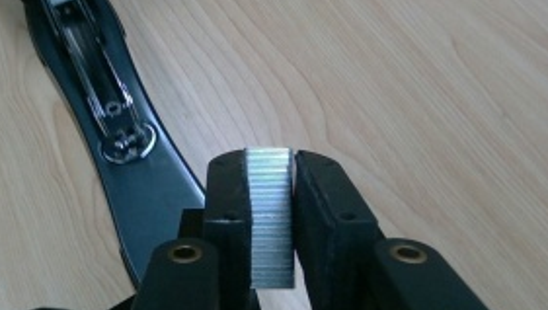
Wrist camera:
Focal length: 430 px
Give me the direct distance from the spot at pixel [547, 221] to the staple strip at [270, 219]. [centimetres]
18.6 centimetres
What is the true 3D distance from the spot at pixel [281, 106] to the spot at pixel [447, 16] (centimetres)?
13.0 centimetres
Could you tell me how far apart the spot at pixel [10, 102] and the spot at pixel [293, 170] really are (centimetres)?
20.8 centimetres
